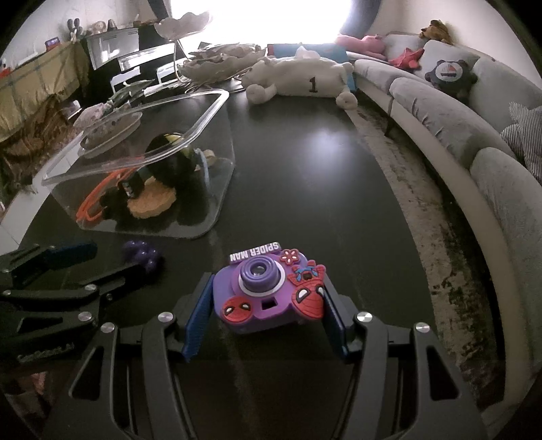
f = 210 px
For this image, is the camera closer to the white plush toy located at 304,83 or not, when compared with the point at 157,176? Nope
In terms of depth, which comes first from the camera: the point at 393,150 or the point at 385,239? point at 385,239
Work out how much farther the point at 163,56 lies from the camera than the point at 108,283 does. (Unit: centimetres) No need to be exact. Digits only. 144
